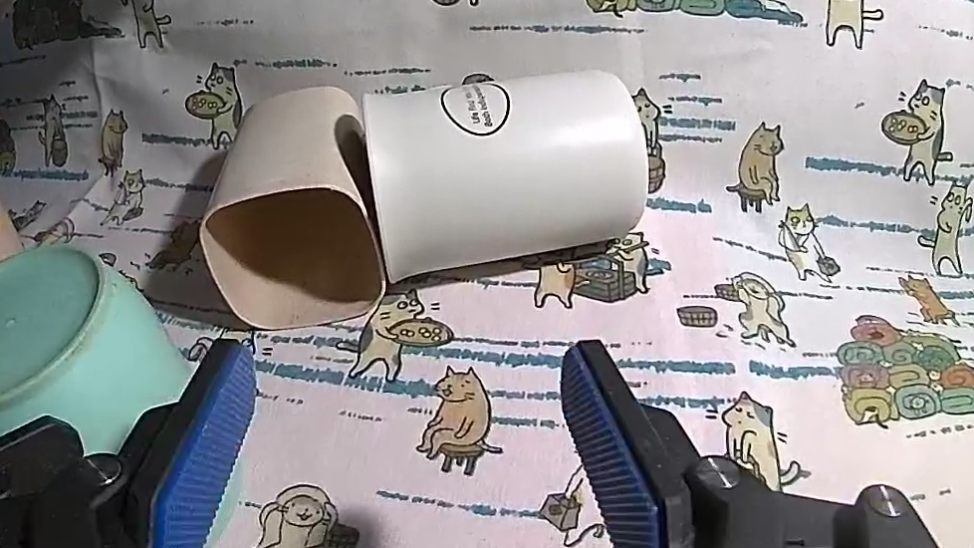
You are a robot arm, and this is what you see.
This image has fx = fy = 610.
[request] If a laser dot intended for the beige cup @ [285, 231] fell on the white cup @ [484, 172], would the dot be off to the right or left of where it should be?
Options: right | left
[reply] right
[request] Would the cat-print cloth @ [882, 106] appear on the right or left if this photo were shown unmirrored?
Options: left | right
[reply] right
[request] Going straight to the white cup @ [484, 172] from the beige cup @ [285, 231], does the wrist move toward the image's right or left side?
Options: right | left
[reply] right
